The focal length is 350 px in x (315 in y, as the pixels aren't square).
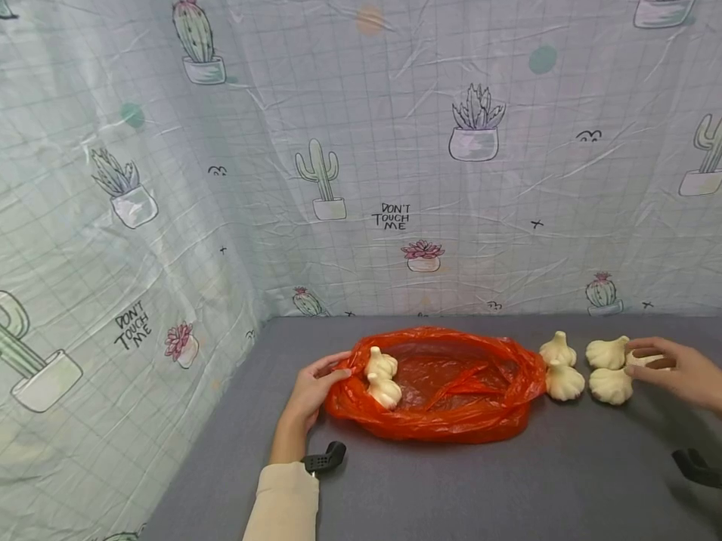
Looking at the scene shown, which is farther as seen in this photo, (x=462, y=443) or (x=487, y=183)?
(x=487, y=183)

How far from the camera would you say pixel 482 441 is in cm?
51.8

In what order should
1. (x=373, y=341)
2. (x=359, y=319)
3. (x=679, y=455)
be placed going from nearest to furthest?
(x=679, y=455) < (x=373, y=341) < (x=359, y=319)

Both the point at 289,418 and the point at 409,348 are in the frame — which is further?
the point at 409,348

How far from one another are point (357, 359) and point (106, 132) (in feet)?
1.728

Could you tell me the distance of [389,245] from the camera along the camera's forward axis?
697 millimetres

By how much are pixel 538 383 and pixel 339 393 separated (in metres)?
0.313

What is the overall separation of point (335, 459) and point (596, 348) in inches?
18.52

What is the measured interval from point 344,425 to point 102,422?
12.78 inches

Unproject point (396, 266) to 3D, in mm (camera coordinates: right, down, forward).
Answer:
(74, -8, 726)

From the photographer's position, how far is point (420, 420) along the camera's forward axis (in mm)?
497

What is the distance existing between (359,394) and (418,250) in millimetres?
316

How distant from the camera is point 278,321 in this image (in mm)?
837

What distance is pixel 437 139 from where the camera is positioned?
1.841ft

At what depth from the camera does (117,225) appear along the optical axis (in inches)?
20.06

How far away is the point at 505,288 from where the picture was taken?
707mm

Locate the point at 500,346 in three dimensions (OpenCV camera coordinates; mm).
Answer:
(243, 145, 597)

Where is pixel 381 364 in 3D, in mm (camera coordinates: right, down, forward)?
(36, 183, 620)

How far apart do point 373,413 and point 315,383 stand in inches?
4.36

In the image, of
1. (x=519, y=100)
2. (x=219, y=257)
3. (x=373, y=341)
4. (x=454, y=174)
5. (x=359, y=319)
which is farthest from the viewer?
(x=359, y=319)

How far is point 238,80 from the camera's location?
55.7 centimetres

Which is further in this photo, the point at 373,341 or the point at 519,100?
the point at 373,341

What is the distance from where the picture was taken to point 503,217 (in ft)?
2.040
